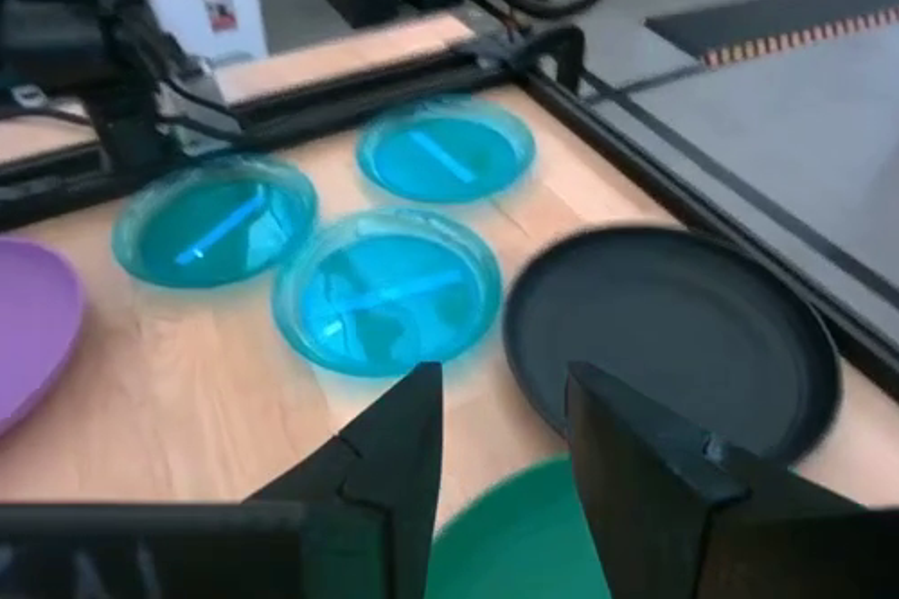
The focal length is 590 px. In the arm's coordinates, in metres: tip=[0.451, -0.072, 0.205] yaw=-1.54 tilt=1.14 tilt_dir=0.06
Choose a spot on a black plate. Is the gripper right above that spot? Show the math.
Black plate: at (671, 339)
Where the gripper would land: below the image
Error right in the image ≈ 0.126 m
Error up in the image ≈ 0.176 m
Image right, in the arm's axes = (cos(yaw), sin(yaw)) = (cos(-1.54), sin(-1.54)) = (0.031, -1.000)
Image up, in the arm's axes = (-sin(yaw), cos(yaw)) = (1.000, 0.031)
Move = error right × image right + error up × image up = 0.126 × (0.031, -1.000) + 0.176 × (1.000, 0.031) = (0.180, -0.121) m
Goal = tip + move = (0.451, -0.072) + (0.180, -0.121) = (0.631, -0.193) m
Distance to move = √(0.180² + (-0.121)²) = 0.217 m
Lined up (within 0.02 m)? 0.217 ≥ 0.02, so no
